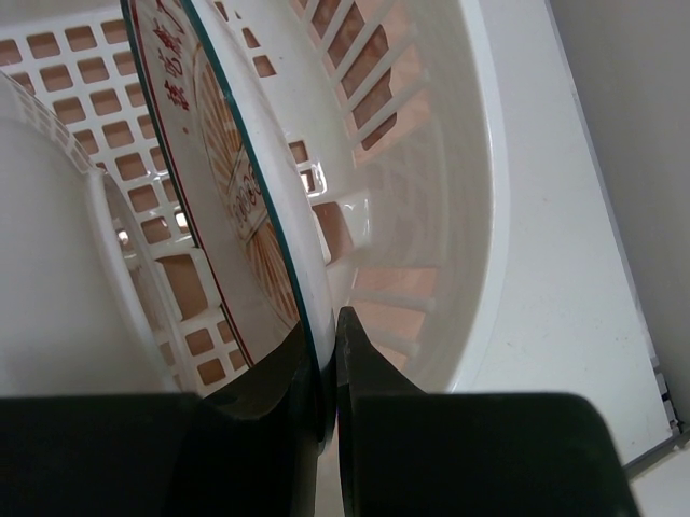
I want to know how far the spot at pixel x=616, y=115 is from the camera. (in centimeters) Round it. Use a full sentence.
From the viewpoint of this photo, the spot at pixel x=616, y=115 is 40 centimeters away.
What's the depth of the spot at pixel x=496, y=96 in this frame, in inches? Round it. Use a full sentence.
From where the picture was taken, the spot at pixel x=496, y=96 is about 7 inches away.
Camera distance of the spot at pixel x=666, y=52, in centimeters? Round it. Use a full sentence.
The spot at pixel x=666, y=52 sits 36 centimeters from the camera.
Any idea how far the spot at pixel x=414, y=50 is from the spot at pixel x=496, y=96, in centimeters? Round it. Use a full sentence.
The vector from the spot at pixel x=414, y=50 to the spot at pixel x=496, y=96 has a length of 5 centimeters.
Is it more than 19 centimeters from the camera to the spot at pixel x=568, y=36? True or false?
true
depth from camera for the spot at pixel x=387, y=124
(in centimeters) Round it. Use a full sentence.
Measured from the camera, the spot at pixel x=387, y=124 is 24 centimeters away.
